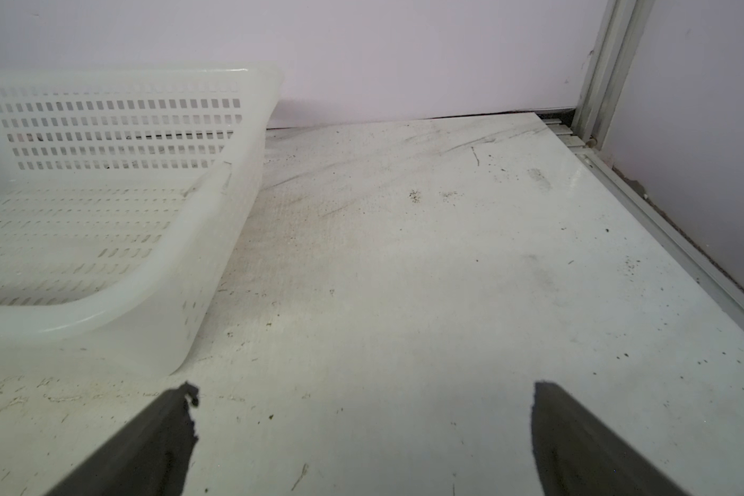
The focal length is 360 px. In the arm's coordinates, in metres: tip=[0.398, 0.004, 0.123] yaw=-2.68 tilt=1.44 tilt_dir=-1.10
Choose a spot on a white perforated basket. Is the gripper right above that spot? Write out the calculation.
White perforated basket: pixel (52, 196)
Going straight down, the gripper lands: below the picture
Gap right in the picture ≈ -0.312 m
Gap up in the picture ≈ 0.247 m
Picture right, in the arm's axes = (cos(yaw), sin(yaw)) = (cos(-2.68), sin(-2.68)) = (-0.895, -0.445)
Picture up, in the arm's axes = (-sin(yaw), cos(yaw)) = (0.445, -0.895)
Move = gap right · picture right + gap up · picture up = -0.312 · (-0.895, -0.445) + 0.247 · (0.445, -0.895) = (0.389, -0.082) m
Target = tip + move = (0.398, 0.004) + (0.389, -0.082) = (0.787, -0.078) m
Length of the move = √(0.389² + (-0.082)²) = 0.398 m
Lined up (within 0.02 m)? 0.398 ≥ 0.02, so no
